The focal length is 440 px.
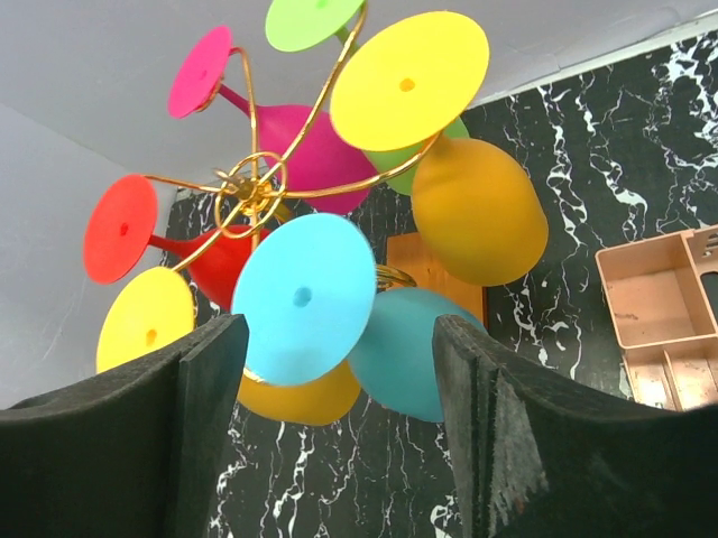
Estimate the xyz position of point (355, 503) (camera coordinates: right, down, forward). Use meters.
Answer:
(-0.006, 0.265, 0.504)

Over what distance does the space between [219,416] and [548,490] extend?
0.087 m

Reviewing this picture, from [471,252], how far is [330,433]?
0.361 metres

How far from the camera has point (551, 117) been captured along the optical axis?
52.3 centimetres

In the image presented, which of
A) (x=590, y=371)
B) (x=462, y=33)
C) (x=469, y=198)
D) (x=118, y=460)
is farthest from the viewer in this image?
(x=590, y=371)

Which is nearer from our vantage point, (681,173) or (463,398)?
(463,398)

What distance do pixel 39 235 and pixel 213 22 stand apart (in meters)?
0.455

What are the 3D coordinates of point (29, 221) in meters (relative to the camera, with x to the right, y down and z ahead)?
(-0.529, -0.083, 0.698)

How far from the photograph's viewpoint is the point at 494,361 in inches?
3.83

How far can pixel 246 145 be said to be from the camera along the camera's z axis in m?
0.753

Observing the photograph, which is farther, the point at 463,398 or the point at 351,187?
the point at 351,187

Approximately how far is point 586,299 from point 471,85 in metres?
0.339

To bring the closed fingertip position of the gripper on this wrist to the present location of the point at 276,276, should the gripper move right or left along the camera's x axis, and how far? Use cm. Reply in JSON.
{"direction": "left", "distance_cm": 2.9}

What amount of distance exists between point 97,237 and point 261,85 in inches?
16.03

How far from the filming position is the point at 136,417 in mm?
74

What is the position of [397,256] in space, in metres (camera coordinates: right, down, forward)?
(0.047, -0.021, 0.551)

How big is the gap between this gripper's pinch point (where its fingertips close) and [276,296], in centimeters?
5.3

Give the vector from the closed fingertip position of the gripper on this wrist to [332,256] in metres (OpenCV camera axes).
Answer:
(-0.003, -0.024, 0.035)

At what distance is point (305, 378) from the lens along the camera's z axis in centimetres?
17.0

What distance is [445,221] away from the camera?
260 mm

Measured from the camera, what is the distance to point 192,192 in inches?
34.44

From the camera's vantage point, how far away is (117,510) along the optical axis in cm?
7.0

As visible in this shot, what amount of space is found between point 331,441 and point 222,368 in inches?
18.02

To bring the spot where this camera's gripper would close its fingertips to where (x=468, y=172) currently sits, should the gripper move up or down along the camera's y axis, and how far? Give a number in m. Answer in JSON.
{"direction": "up", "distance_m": 0.072}

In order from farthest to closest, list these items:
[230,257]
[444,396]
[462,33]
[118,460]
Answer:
[230,257] → [462,33] → [444,396] → [118,460]

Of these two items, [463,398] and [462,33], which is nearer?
[463,398]

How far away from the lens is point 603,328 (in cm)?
42.7
